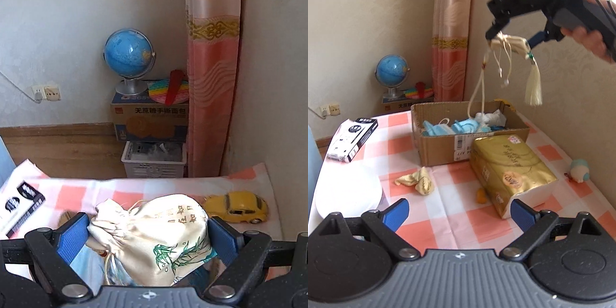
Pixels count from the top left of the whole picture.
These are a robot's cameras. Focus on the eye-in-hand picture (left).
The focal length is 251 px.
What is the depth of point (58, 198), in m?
0.464
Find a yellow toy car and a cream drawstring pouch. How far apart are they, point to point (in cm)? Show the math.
Yellow toy car: pixel (238, 204), depth ≈ 38.2 cm
Cream drawstring pouch: pixel (157, 242), depth ≈ 12.7 cm
Offset across the image ≈ 14.0 cm
Depth offset = 38.2 − 12.7 = 25.5 cm
Straight-line distance = √(offset across the image² + depth offset²) = √(14.0² + 25.5²) = 29.1 cm
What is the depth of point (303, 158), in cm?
32.0
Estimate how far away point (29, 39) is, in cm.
104.8
